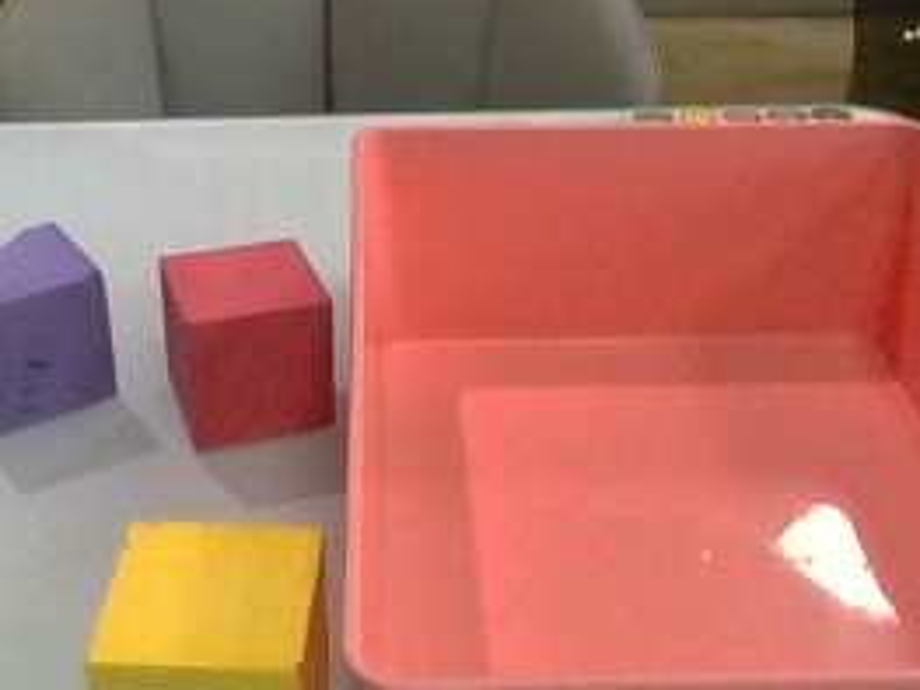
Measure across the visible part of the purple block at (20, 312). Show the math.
Physical span: about 7.5 cm
Edges: (3, 246), (48, 419)
Span in the image = sqrt((48 - 3)^2 + (419 - 246)^2) = 179 px
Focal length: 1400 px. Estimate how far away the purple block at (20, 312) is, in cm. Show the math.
Depth = focal length * physical span / span in the image = 1400 * 7.5 / 179 = 58.7 cm
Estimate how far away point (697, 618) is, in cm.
47.7
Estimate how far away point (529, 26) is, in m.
1.029
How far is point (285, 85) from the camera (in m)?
1.097
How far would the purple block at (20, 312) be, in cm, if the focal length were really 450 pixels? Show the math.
Depth = focal length * physical span / span in the image = 450 * 7.5 / 179 = 18.9 cm
